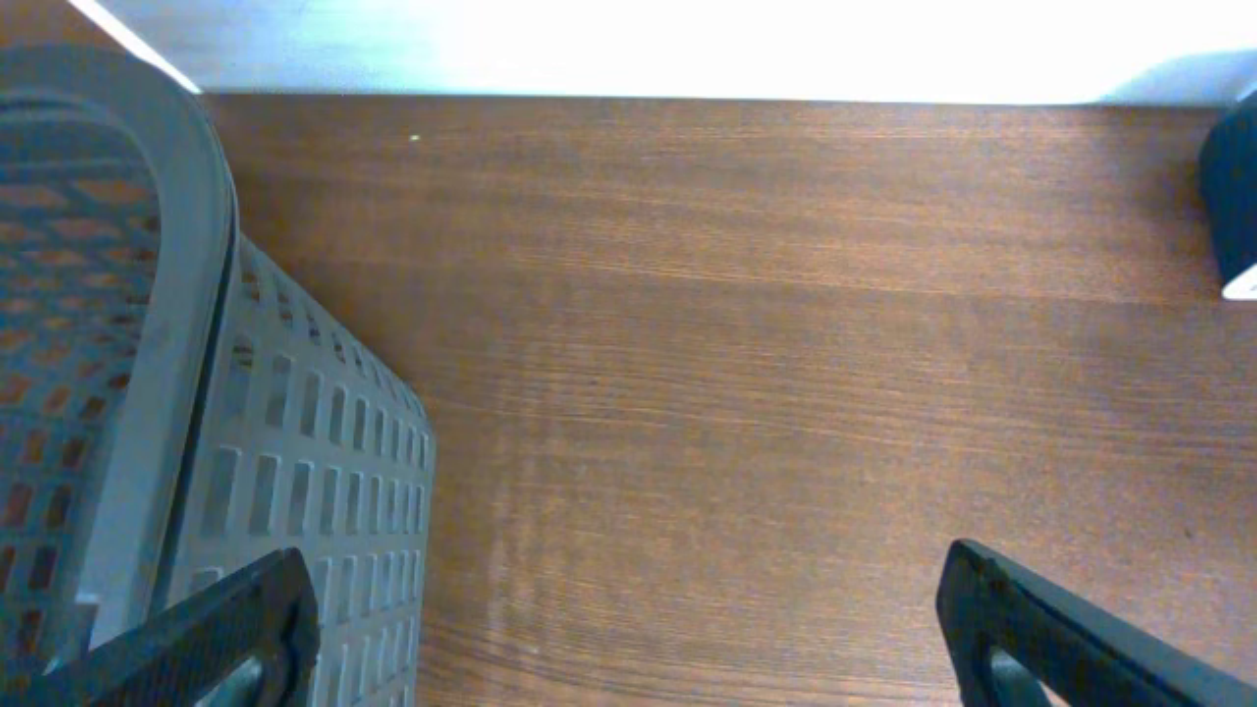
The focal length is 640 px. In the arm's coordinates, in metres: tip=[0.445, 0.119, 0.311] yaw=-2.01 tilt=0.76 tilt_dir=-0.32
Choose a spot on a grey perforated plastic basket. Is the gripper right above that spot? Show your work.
Grey perforated plastic basket: at (256, 419)
Going straight down, the gripper lands at: (687, 560)
Gap right in the picture ≈ -0.139 m
Gap up in the picture ≈ 0.046 m
Picture right, in the arm's axes = (cos(yaw), sin(yaw)) = (cos(-2.01), sin(-2.01)) = (-0.425, -0.905)
Picture up, in the arm's axes = (-sin(yaw), cos(yaw)) = (0.905, -0.425)
Move = gap right × picture right + gap up × picture up = -0.139 × (-0.425, -0.905) + 0.046 × (0.905, -0.425) = (0.101, 0.106) m
New position = tip + move = (0.445, 0.119) + (0.101, 0.106) = (0.546, 0.225) m
Length of the move = √(0.101² + 0.106²) = 0.146 m
Lined up (within 0.02 m)? 0.146 ≥ 0.02, so no
